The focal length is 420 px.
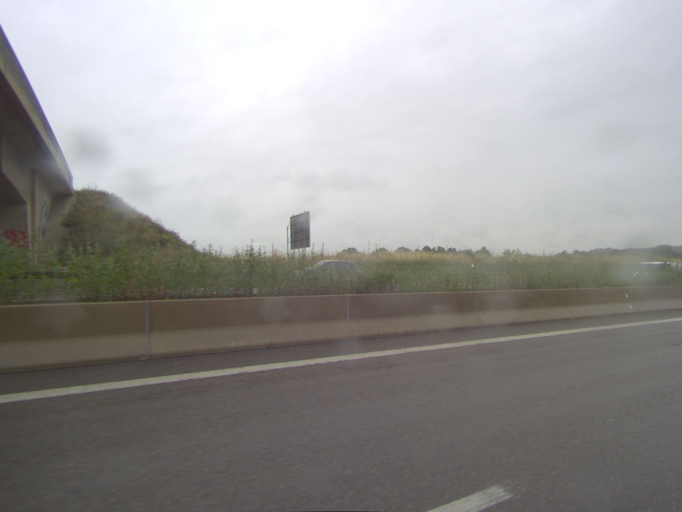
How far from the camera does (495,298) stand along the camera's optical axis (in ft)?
33.4

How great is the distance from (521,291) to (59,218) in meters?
30.7

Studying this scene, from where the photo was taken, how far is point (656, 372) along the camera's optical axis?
561cm

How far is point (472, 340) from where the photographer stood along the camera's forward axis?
25.5 feet

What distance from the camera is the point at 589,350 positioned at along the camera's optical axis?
722 cm

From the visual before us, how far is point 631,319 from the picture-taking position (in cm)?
1102

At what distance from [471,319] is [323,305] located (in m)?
3.78

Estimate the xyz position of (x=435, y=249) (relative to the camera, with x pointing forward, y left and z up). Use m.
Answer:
(43.17, -9.78, 0.59)

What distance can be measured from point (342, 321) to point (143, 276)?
139 inches

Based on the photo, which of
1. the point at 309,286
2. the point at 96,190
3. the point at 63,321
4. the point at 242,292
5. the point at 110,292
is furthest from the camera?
the point at 96,190

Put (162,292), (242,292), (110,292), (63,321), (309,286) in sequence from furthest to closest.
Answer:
(309,286) > (242,292) > (162,292) > (110,292) > (63,321)

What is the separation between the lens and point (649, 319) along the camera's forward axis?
36.3 ft

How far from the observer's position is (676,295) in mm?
14876

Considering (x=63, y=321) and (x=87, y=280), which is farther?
(x=87, y=280)

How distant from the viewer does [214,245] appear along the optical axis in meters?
8.18

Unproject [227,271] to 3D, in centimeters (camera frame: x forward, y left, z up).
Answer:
(805, 216, -29)

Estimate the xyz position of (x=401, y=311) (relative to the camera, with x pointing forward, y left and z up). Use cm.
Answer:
(870, -126, -111)

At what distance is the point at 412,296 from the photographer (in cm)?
892

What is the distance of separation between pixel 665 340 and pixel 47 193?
37.3 meters

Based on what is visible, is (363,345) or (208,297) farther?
(363,345)

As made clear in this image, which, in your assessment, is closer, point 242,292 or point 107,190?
point 242,292

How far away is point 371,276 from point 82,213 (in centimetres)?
2869

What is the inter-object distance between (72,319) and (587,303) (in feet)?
41.0
